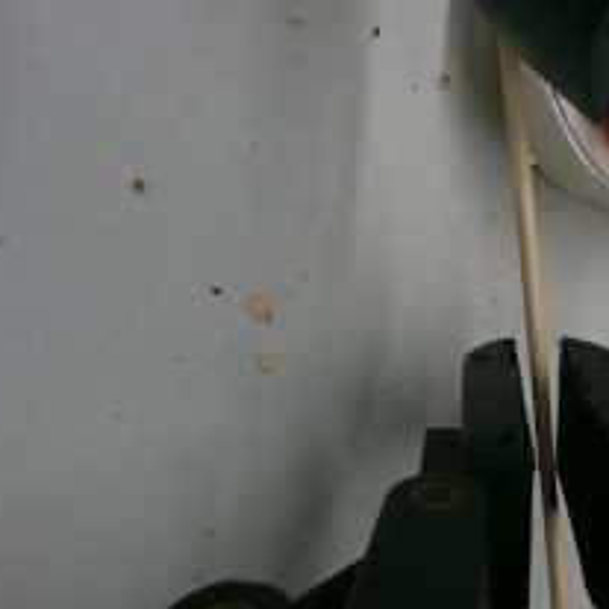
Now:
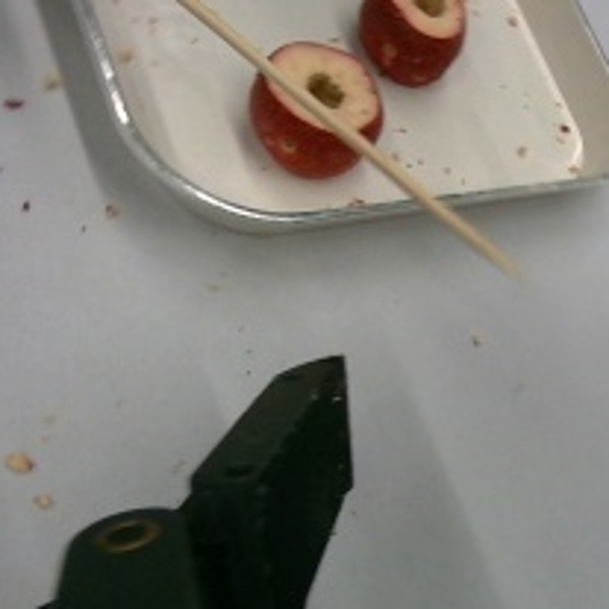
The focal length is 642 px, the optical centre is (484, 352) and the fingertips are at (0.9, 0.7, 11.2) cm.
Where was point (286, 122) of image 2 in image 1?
out of view
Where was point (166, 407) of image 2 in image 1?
[406, 320]
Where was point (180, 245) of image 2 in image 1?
[485, 154]
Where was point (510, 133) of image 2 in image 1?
out of view
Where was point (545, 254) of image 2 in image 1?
out of view
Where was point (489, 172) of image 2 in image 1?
out of view
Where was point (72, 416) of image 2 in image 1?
[324, 283]
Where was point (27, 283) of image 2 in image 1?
[343, 116]
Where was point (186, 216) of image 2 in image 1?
[497, 125]
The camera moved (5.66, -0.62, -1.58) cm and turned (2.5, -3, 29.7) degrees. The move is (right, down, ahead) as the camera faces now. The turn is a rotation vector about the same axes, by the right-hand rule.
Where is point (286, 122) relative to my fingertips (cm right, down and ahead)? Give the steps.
In image 1: out of view, so can't triangulate
Estimated depth ≈ 14.3 cm
Right of the camera = (x - centre x) · depth / focal length = (286 - 484) · 14.3 / 642 = -4.4 cm
Down from the camera = (y - centre y) · depth / focal length = (122 - 352) · 14.3 / 642 = -5.1 cm
Offset = (right, down, depth) - fingertips = (-4.4, -5.1, 14.3) - (0.9, 0.7, 11.2) = (-5.3, -5.8, 3.1) cm
If I closed now, would that point be between the fingertips? no
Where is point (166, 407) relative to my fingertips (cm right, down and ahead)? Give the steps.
In image 1: (406, 320)
Lens distortion: small
With the camera's turn undone = (406, 320) rotated by (-2.5, 3, -29.7) degrees = (440, 381)
Shift in x = 440 - 166 = 274 px
Pixels from centre = 440 - 484 = -44 px
Depth = (focal length · move right - pixels from centre · move ahead) / shift = (642 · 5.66 - (-44) · (-1.58)) / 274 = (3633.72 - 69.52) / 274 = 3564.2 / 274 = 13.0 cm
Right of the camera = (x - centre x) · depth / focal length = (166 - 484) · 13.0 / 642 = -6.4 cm
Down from the camera = (y - centre y) · depth / focal length = (407 - 352) · 13.0 / 642 = 1.1 cm
Offset = (right, down, depth) - fingertips = (-6.4, 1.1, 13.0) - (0.9, 0.7, 11.2) = (-7.3, 0.4, 1.8) cm
If I closed now, would that point be between the fingertips? no
